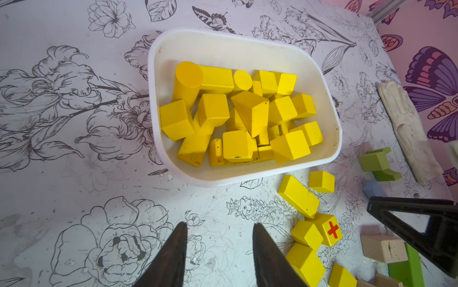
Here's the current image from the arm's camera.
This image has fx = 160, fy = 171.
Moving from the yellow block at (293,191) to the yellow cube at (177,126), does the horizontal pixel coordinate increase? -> no
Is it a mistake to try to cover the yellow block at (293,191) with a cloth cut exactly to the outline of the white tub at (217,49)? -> no
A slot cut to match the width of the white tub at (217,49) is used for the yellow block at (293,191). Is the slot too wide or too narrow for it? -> too wide
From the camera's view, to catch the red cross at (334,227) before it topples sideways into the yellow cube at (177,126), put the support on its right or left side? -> left
